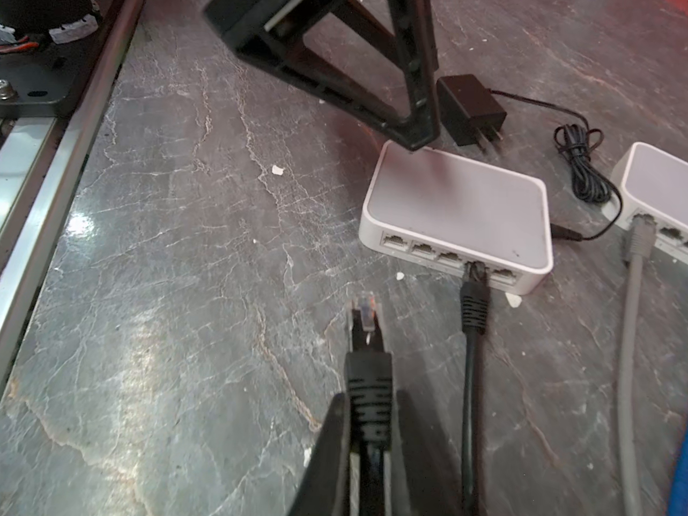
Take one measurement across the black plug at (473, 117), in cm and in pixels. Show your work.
True size ≈ 5.4 cm
Endpoints: (467, 75), (477, 143)
Size in the image = √((477 − 467)² + (143 − 75)²) = 69 px
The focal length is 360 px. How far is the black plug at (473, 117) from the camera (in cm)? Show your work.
Depth = focal length × true size ÷ size in the image = 360 × 5.4 ÷ 69 = 28.2 cm
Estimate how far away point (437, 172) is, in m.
0.219
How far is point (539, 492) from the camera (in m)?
0.145
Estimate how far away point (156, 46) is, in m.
0.303
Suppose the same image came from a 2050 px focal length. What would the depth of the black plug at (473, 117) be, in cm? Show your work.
Depth = focal length × true size ÷ size in the image = 2050 × 5.4 ÷ 69 = 160.4 cm
